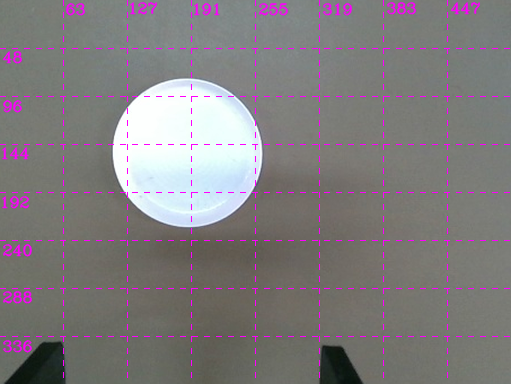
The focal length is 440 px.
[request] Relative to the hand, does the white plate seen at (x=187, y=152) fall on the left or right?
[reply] Left.
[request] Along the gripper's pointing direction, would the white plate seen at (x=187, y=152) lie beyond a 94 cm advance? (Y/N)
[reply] N.
